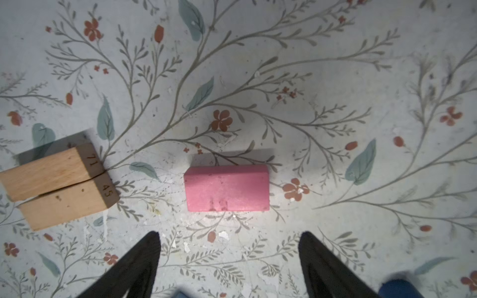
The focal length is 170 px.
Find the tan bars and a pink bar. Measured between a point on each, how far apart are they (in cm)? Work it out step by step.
Tan bars: pixel (59, 185), depth ≈ 13.0 cm
Pink bar: pixel (226, 188), depth ≈ 11.8 cm
Difference across the image ≈ 13.0 cm
Depth difference = 13.0 - 11.8 = 1.2 cm
Distance = sqrt(difference across the image^2 + depth difference^2) = sqrt(13.0^2 + 1.2^2) = 13.1 cm
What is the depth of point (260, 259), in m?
0.147
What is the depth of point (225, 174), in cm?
11.7
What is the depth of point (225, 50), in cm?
11.3
